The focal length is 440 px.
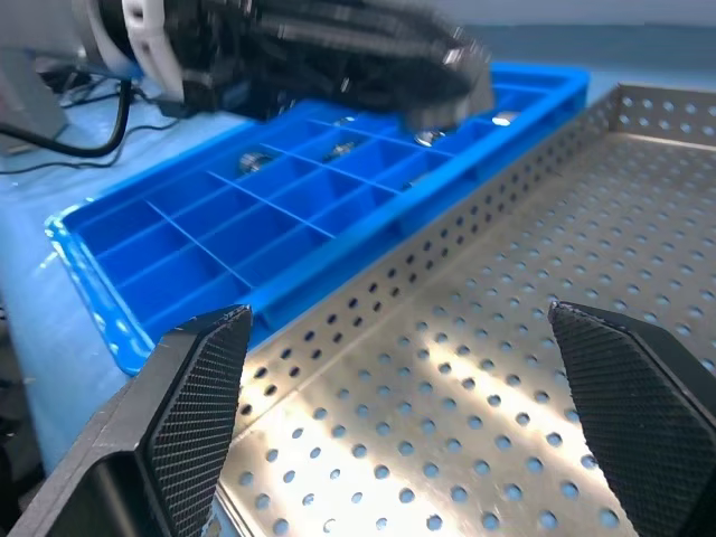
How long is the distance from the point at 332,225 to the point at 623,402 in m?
0.244

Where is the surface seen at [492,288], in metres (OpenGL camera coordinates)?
(0.088, -0.013, -0.271)

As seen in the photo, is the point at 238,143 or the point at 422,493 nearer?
the point at 422,493

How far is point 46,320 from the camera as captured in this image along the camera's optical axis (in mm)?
341

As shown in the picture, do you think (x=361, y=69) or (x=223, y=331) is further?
(x=361, y=69)

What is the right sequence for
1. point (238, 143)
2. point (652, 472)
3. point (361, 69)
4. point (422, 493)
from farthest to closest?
point (238, 143)
point (422, 493)
point (361, 69)
point (652, 472)

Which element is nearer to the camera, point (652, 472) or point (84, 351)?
point (652, 472)

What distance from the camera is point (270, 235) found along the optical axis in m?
0.332

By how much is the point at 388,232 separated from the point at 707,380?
196 millimetres

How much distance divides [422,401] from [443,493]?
0.046 m

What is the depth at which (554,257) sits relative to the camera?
28.0 centimetres

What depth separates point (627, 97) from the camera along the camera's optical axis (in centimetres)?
35.6

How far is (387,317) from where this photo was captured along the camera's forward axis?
26.9 centimetres

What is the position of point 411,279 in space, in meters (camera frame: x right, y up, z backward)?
(0.038, -0.008, -0.273)

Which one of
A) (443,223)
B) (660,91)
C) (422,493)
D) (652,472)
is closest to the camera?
(652,472)

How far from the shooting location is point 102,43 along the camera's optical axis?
17.0cm

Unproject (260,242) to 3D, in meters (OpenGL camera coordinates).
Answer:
(-0.066, 0.018, -0.329)

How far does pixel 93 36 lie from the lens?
167mm

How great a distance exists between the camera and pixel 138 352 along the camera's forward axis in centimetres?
20.5

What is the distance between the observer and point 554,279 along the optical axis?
0.266 m

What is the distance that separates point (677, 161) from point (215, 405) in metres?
0.379

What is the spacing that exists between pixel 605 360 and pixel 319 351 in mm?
176

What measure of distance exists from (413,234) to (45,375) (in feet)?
0.855
